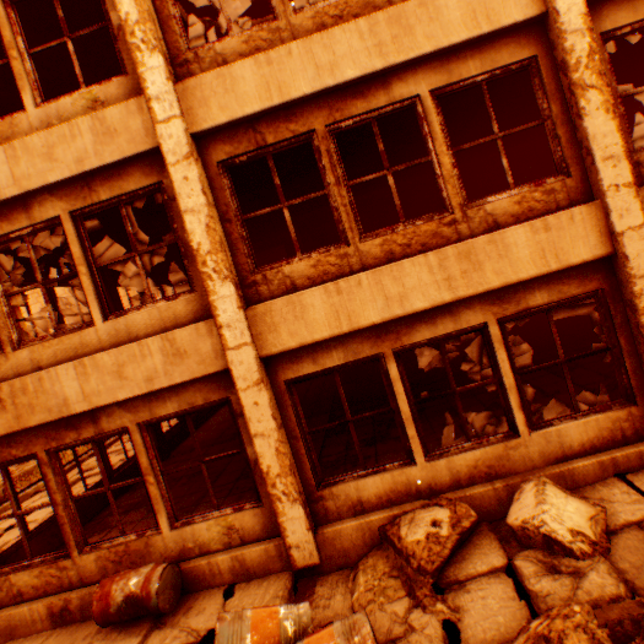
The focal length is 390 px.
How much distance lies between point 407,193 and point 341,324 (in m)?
8.57

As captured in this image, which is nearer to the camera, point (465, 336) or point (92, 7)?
point (92, 7)

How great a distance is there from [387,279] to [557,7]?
3748mm

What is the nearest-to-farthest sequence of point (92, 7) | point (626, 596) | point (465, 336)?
point (626, 596) < point (92, 7) < point (465, 336)

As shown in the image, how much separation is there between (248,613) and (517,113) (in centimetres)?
1027

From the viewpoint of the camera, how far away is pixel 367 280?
494 centimetres

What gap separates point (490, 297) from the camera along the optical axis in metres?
4.92

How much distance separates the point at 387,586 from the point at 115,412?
4.10 metres

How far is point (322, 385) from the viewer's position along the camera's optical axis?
543 inches

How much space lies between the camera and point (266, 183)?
8.49m

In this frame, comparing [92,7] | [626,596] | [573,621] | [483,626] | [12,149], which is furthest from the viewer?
[92,7]

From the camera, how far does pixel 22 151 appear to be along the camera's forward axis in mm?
5253

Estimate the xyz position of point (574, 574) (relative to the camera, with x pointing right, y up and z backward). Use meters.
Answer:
(2.41, -2.39, -3.75)

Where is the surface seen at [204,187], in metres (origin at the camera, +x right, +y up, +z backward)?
(-1.48, 1.73, -4.97)

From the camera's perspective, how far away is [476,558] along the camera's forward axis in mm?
4445

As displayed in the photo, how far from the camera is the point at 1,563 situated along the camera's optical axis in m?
6.47

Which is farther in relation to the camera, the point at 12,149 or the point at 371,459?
the point at 371,459

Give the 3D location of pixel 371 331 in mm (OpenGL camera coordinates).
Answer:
(652, -115, -5116)

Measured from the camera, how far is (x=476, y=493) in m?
5.04

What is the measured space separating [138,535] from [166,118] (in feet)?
18.6

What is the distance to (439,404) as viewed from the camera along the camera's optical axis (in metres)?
8.41

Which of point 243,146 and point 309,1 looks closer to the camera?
point 243,146

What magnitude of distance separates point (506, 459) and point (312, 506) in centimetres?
263
